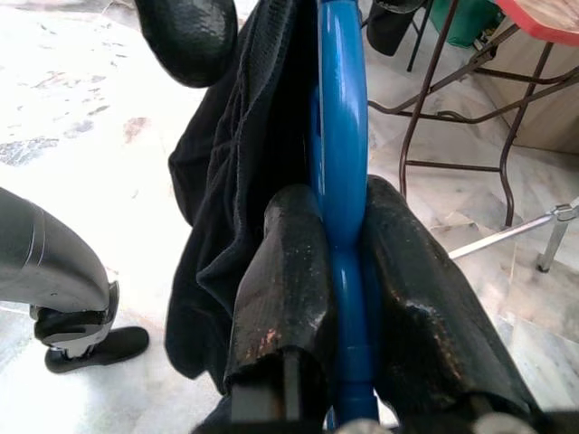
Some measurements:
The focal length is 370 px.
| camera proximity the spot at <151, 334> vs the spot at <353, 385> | the spot at <353, 385> |
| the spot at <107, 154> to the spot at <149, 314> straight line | 52.0 cm |
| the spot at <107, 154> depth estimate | 107.6 cm |
